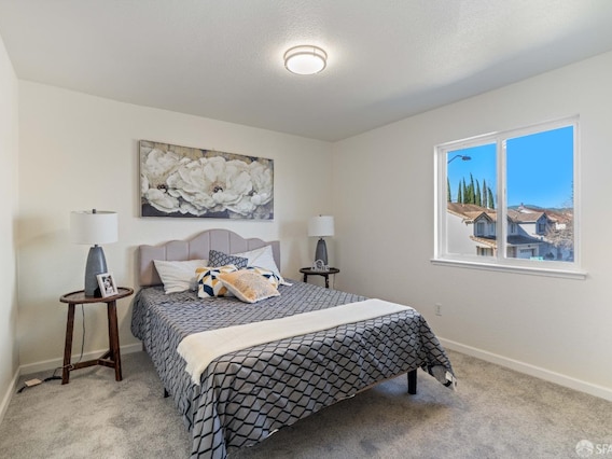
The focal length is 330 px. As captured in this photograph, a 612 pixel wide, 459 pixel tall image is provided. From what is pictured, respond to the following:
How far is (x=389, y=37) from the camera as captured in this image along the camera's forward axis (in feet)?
6.86

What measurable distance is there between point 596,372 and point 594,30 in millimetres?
2325

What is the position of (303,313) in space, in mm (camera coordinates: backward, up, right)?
(-2336, -598, -20)

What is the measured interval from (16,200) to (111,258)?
845 mm

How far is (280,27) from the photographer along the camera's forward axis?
6.53 ft

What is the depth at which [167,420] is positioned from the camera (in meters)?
2.06

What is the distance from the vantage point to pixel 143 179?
10.6 ft

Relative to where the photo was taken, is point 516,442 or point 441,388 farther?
point 441,388

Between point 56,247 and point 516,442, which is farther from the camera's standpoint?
point 56,247

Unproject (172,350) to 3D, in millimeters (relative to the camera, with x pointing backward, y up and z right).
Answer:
(-1986, -740, -813)

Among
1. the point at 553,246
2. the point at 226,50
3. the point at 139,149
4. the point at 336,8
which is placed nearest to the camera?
the point at 336,8

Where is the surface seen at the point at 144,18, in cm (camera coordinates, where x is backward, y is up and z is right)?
(-190, 123, -94)

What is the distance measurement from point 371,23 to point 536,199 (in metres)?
2.03

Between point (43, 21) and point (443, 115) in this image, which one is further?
point (443, 115)

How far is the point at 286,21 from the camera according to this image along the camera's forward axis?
193 cm

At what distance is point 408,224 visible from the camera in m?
3.67

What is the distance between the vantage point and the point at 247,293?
2.73m

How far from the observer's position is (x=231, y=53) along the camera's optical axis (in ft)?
7.47

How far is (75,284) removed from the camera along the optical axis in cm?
293

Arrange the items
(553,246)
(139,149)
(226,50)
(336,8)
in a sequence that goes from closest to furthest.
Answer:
(336,8) < (226,50) < (553,246) < (139,149)

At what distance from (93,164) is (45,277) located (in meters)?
1.08

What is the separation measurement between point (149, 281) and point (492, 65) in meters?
3.51

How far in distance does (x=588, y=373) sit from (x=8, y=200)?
4.44m
